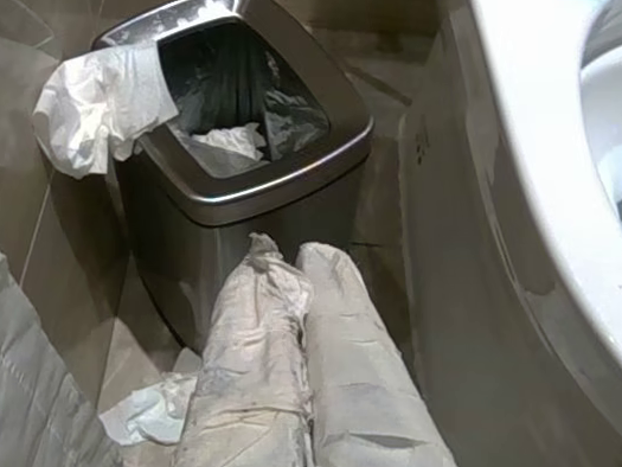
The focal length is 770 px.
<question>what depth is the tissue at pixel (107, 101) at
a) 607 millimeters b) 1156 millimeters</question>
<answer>a</answer>
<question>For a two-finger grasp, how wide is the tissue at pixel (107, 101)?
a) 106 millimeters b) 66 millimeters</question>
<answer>a</answer>
